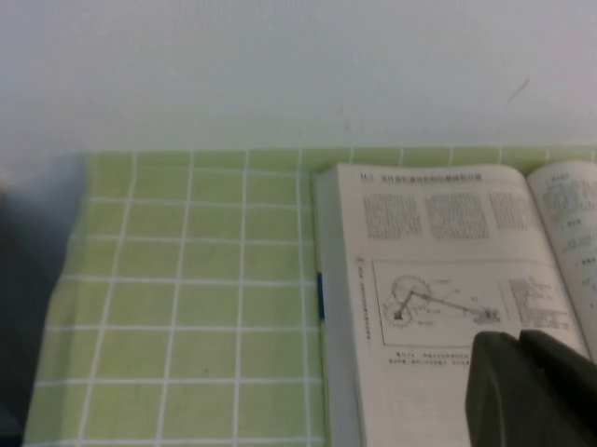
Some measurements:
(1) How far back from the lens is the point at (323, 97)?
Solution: 18.9 in or so.
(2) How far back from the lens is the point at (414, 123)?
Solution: 20.7 in or so.
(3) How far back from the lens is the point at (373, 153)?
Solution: 21.8 in or so.
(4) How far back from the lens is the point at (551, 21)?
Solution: 17.1 in or so.
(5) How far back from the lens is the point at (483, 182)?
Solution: 21.7 in or so.
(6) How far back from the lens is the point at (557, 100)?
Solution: 20.3 in or so.
